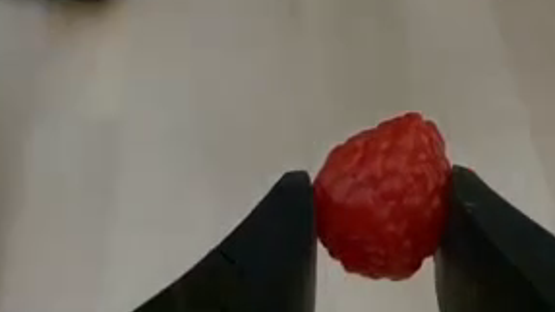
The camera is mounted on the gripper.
<question>how wide would u say the red fruit is
(in centimeters)</question>
<answer>2.0 cm.</answer>
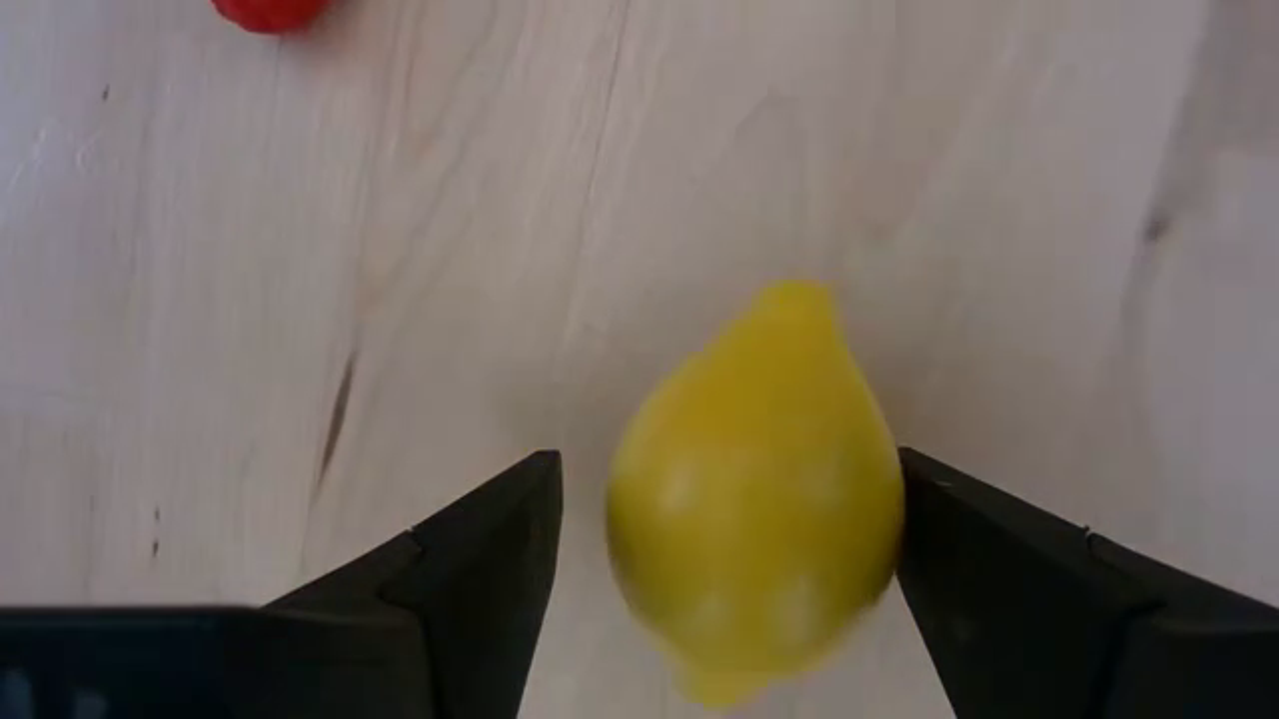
<question>how wide would u say the yellow toy lemon is
A) 2.9 cm
B) 4.3 cm
C) 2.0 cm</question>
<answer>B</answer>
